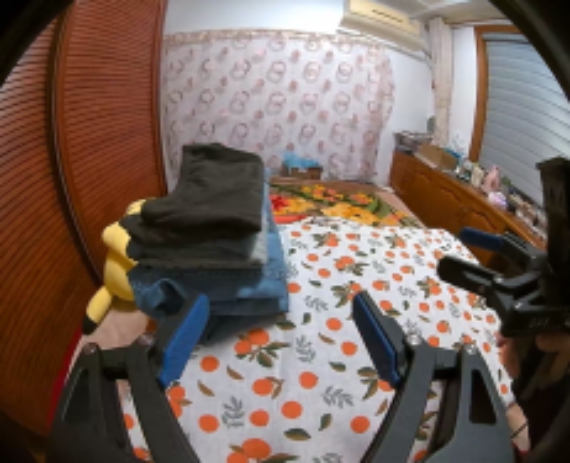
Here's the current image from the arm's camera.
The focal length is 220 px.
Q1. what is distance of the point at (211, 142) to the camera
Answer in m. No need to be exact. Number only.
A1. 1.9

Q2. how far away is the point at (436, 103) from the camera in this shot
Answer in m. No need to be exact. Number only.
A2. 1.4

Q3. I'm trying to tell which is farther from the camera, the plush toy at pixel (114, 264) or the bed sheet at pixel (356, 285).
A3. plush toy

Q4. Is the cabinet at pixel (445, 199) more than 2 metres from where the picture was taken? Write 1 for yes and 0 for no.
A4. 0

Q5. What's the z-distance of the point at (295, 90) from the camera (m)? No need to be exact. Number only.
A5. 1.6

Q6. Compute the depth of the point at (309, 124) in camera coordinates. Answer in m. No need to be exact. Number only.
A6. 1.8

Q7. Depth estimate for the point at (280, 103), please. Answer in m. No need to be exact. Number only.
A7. 1.7

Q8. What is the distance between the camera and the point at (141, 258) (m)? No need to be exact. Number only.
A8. 0.2

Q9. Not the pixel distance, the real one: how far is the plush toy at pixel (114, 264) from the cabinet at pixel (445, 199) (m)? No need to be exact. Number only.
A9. 1.9

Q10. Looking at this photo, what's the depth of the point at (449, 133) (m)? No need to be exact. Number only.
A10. 1.4

